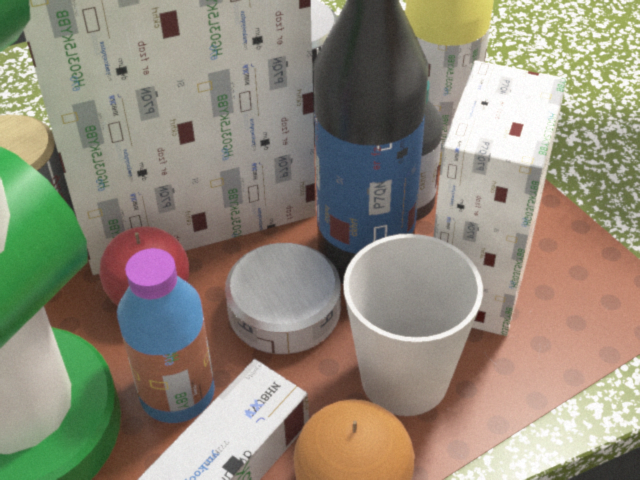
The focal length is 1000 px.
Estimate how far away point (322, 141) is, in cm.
68.7
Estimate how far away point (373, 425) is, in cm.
61.5
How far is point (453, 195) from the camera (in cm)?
65.6
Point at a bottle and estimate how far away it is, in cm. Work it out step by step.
Location: (165, 339)
Opposite edges: (125, 345), (204, 325)
Apparent size = sqrt((204 - 125)^2 + (345 - 325)^2) = 81 px
Actual size ≈ 5.1 cm
Distance from the camera = focal length * actual size / apparent size = 1000 * 5.1 / 81 = 63.0 cm
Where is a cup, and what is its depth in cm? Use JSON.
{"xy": [410, 305], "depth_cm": 71.0}
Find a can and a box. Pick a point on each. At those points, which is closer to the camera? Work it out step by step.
Can: at (283, 298), depth ≈ 72.6 cm
Box: at (497, 179), depth ≈ 63.3 cm
Compare the depths: 63.3 < 72.6
Closer: box
